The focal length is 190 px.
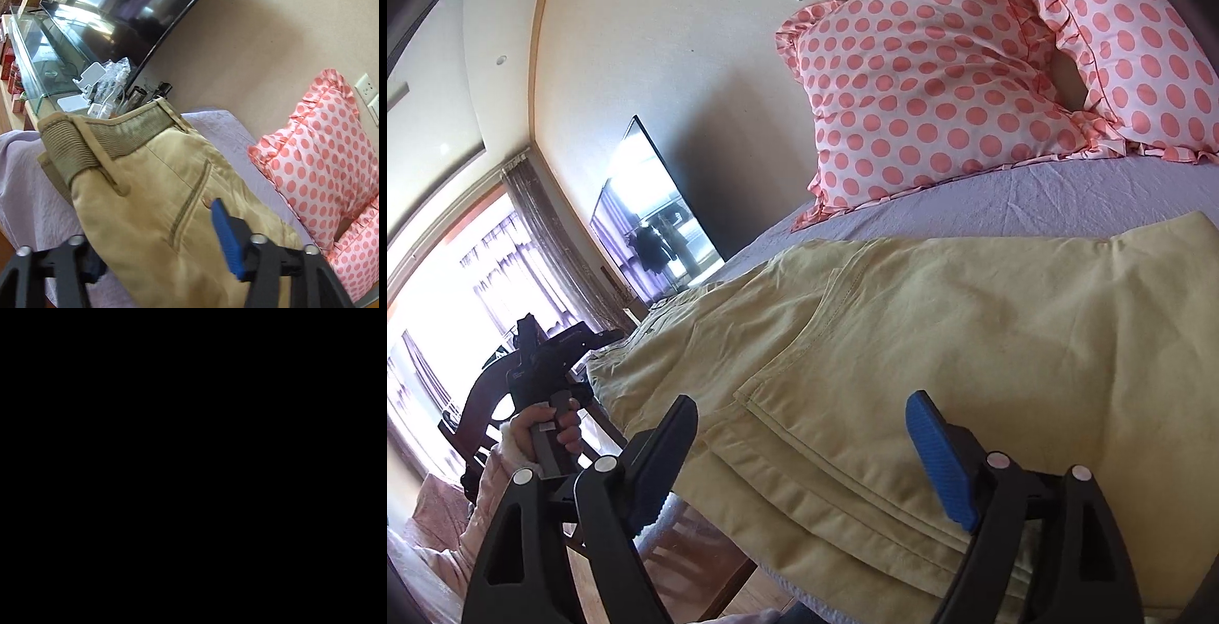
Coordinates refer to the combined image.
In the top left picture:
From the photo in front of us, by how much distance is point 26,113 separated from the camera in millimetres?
478

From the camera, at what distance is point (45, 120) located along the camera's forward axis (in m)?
0.094

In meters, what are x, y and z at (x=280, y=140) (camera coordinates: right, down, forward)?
(0.251, -0.035, 0.479)

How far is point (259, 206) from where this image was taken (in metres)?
0.250

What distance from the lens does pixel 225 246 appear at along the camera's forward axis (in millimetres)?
87

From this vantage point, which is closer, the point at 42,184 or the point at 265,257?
the point at 265,257

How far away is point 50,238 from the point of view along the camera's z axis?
9.2 centimetres

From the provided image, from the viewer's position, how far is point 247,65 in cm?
58.8

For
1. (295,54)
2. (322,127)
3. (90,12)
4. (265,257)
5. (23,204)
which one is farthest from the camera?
(90,12)

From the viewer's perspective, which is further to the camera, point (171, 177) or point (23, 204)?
point (171, 177)

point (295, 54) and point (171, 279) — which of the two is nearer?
point (171, 279)

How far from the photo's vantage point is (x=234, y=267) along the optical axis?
7.3cm

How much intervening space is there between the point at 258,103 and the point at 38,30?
121.6cm

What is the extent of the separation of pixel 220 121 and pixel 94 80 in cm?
38.9

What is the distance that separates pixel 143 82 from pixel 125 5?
1.098ft

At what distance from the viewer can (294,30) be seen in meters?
0.480

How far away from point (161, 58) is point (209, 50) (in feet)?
0.675

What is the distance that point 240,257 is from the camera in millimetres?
73

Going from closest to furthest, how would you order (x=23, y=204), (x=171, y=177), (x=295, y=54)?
(x=23, y=204), (x=171, y=177), (x=295, y=54)

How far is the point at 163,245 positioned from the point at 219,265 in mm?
55

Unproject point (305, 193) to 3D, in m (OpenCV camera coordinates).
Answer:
(0.301, 0.098, 0.417)

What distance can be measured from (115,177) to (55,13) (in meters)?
1.246

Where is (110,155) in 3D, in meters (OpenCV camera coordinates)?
(-0.057, 0.001, 0.130)
